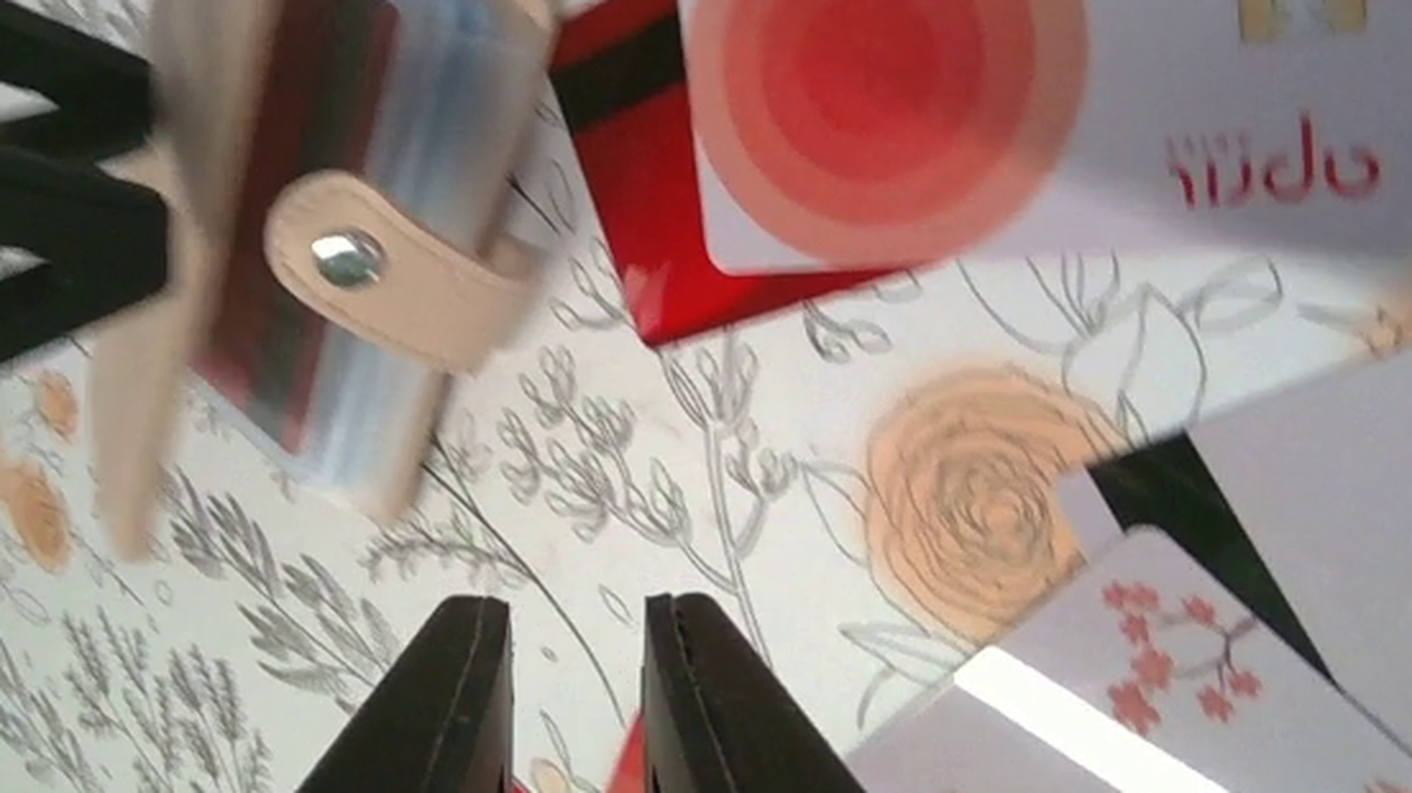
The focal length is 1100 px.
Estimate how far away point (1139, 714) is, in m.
0.137
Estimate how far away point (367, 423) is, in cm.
18.8
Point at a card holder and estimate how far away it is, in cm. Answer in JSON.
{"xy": [418, 85], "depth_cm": 15.7}
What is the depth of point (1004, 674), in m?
0.147
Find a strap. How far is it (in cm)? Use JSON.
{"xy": [433, 305], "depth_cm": 15.9}
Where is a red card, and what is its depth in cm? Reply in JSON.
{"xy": [622, 54], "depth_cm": 16.7}
